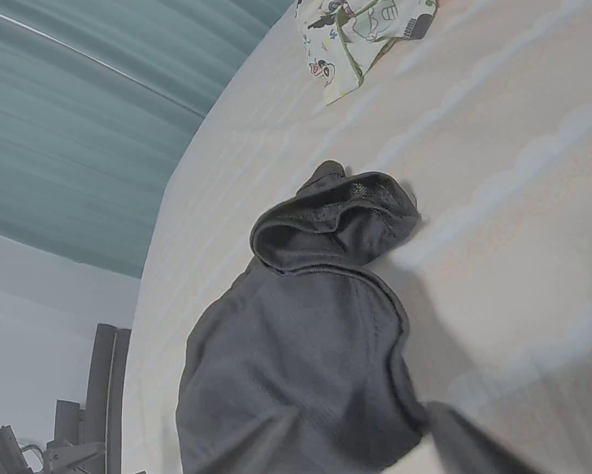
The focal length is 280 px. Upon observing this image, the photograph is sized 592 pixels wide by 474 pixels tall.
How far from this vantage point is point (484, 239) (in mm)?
111

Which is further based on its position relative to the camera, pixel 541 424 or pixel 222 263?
pixel 222 263

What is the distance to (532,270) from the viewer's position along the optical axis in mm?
89

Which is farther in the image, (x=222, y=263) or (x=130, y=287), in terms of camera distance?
(x=130, y=287)

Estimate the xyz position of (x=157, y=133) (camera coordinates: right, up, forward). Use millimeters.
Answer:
(-834, 610, 1602)

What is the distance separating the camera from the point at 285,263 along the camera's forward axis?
160 millimetres

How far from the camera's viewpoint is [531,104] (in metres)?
0.110

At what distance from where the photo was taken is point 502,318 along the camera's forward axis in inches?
3.61

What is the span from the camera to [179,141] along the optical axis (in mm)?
1665

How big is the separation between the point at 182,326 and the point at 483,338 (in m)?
0.427

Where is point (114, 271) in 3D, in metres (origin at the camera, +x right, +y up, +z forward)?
(-1.609, -0.268, 2.319)

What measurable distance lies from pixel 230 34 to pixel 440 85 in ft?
4.969

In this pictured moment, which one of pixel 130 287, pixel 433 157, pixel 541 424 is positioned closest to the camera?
pixel 541 424

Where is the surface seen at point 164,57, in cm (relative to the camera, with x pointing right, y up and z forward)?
(-70.6, 92.2, 131.2)

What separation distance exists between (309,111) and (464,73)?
195 millimetres

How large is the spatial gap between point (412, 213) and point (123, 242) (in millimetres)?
2447

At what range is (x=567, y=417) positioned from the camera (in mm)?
57

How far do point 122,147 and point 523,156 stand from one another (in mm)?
1980

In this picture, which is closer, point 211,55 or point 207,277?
point 207,277

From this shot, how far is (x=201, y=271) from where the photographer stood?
16.68 inches

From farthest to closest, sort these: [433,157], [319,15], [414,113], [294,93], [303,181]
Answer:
[294,93]
[319,15]
[303,181]
[414,113]
[433,157]

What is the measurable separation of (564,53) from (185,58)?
1.657m

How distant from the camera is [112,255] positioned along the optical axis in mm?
2194
